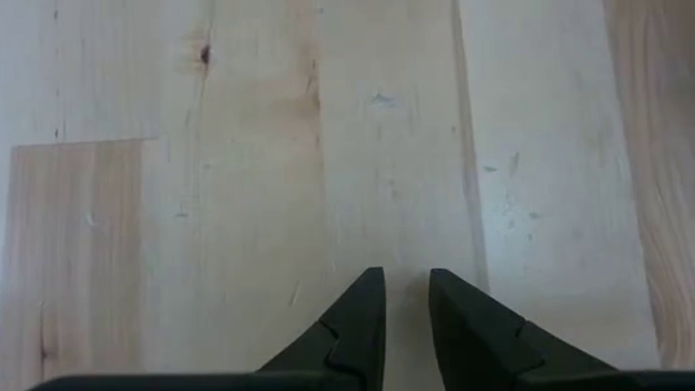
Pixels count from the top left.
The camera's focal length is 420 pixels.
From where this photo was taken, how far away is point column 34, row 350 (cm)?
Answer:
The camera is 11.5 cm from point column 34, row 350.
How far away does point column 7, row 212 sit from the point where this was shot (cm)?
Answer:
12.3 cm from the camera.
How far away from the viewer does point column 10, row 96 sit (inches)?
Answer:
The depth is 5.1 in.
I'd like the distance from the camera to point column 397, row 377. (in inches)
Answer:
4.3 in, roughly.
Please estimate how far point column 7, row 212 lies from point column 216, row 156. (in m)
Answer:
Around 0.061 m.
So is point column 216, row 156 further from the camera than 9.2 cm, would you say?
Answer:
Yes.
